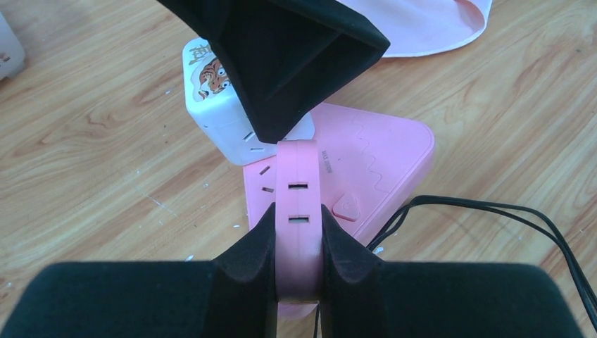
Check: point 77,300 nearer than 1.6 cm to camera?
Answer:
No.
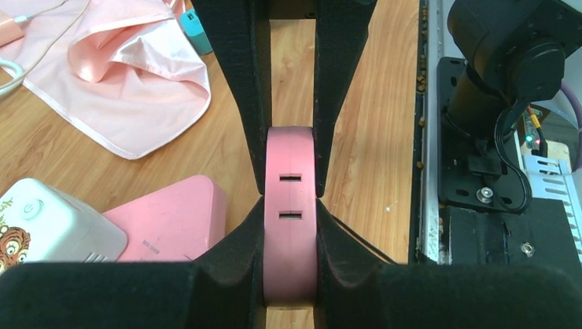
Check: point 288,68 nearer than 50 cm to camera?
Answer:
Yes.
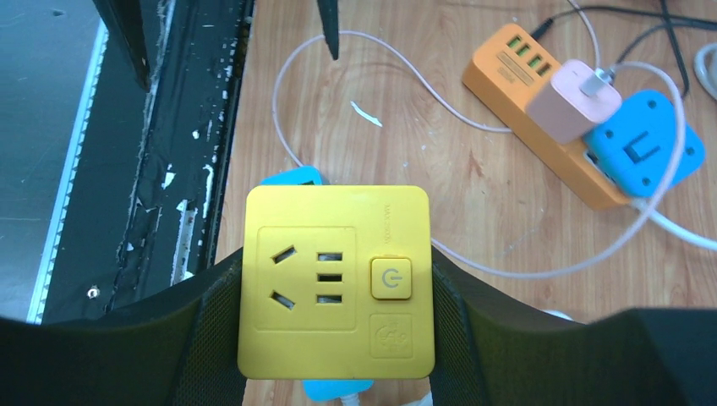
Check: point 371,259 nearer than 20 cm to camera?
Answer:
Yes.
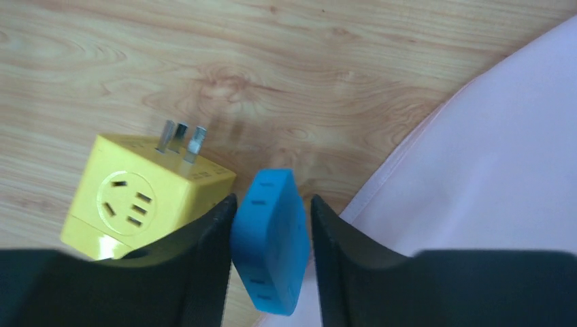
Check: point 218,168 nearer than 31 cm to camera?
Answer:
Yes.
